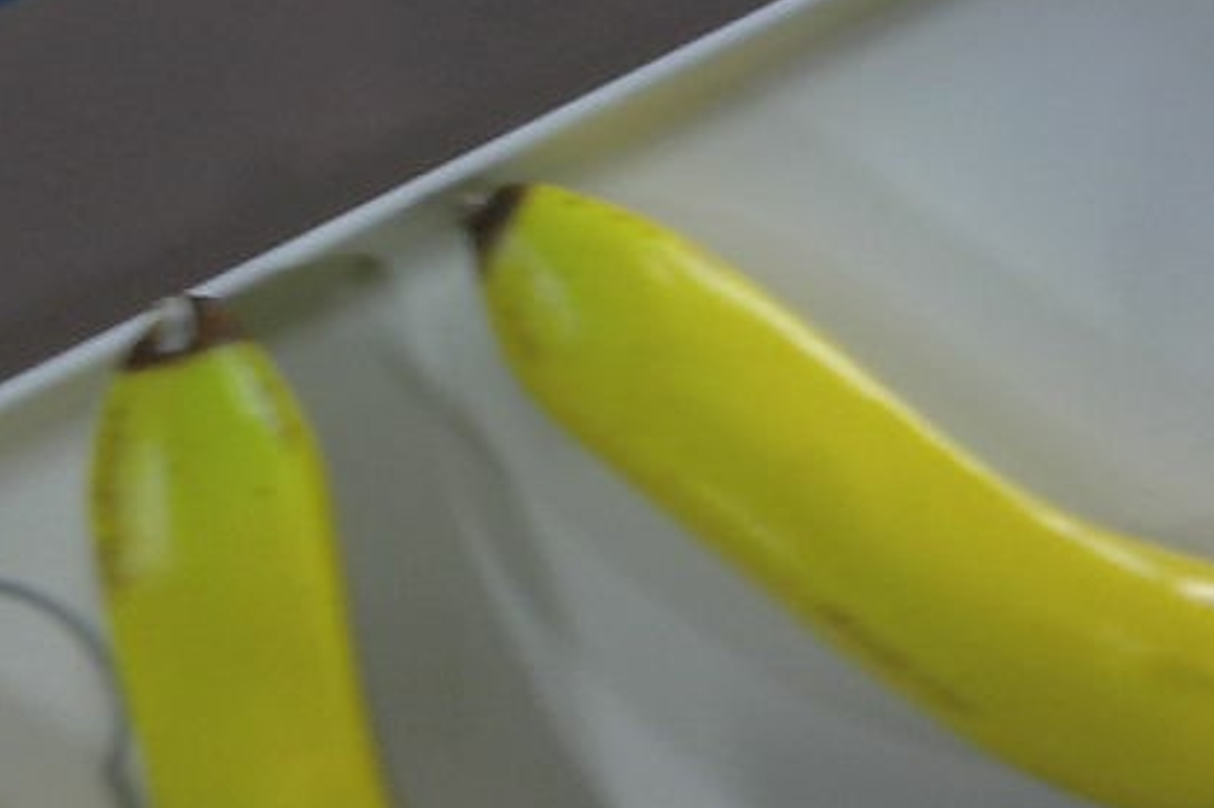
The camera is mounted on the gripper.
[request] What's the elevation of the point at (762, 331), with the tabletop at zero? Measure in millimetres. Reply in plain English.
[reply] Its height is 32 mm.
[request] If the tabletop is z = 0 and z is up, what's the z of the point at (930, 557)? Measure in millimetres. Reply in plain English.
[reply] It's 37 mm up.
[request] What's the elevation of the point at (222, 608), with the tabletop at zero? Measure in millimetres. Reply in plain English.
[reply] It's 36 mm up.
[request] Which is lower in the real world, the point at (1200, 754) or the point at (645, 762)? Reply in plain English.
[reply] The point at (645, 762) is lower.
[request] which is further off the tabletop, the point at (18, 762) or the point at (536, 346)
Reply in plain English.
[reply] It's the point at (536, 346).
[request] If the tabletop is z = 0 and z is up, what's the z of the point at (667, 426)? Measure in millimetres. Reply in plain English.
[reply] Its height is 34 mm.
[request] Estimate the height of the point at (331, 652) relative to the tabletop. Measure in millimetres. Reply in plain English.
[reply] Its height is 31 mm.
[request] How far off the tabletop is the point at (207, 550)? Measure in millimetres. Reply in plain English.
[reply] It's 36 mm up.
